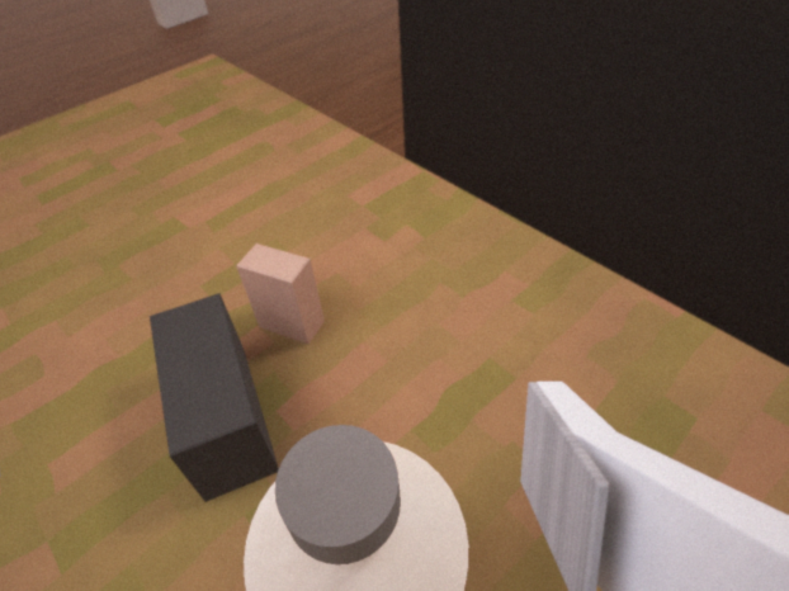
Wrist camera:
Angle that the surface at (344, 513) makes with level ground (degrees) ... 0
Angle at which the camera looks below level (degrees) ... 48
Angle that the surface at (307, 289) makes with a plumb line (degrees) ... 0
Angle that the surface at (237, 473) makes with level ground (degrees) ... 90
